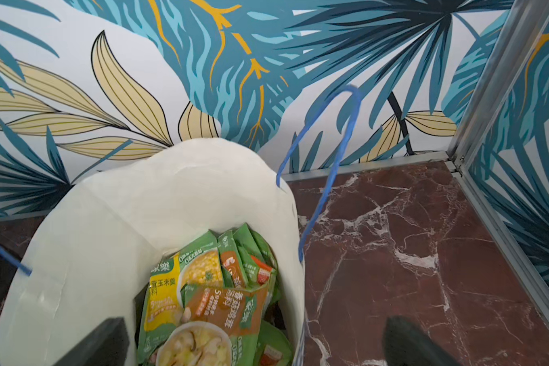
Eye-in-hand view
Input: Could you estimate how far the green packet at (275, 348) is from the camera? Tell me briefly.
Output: It's about 12.9 inches away.
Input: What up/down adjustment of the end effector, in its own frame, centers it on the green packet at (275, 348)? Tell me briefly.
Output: The green packet at (275, 348) is 9.1 inches down.
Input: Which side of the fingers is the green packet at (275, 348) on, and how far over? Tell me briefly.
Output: It comes to 0.9 inches to the right.
